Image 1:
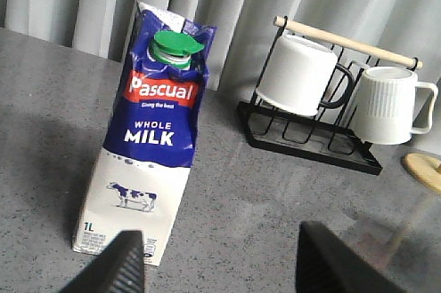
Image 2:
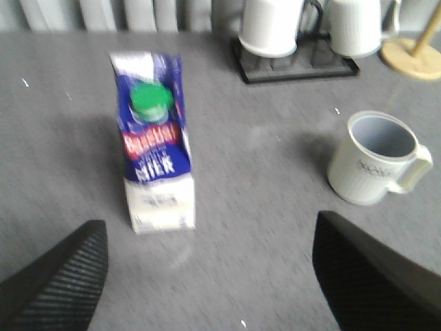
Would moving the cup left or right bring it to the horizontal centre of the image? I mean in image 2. left
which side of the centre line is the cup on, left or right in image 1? right
